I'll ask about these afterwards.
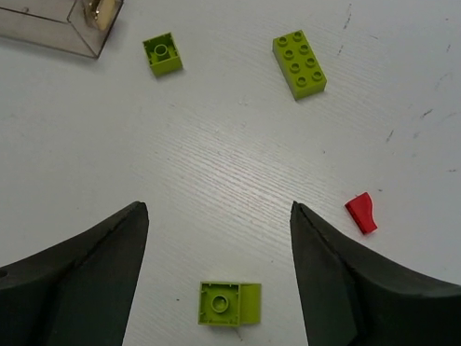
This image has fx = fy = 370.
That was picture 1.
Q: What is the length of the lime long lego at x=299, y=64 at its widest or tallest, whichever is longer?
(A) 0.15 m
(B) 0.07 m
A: (B) 0.07 m
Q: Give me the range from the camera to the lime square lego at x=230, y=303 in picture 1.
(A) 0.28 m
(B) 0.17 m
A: (A) 0.28 m
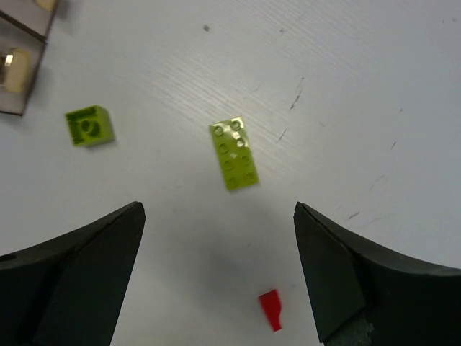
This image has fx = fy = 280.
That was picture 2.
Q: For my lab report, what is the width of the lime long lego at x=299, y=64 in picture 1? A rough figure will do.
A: 0.03 m
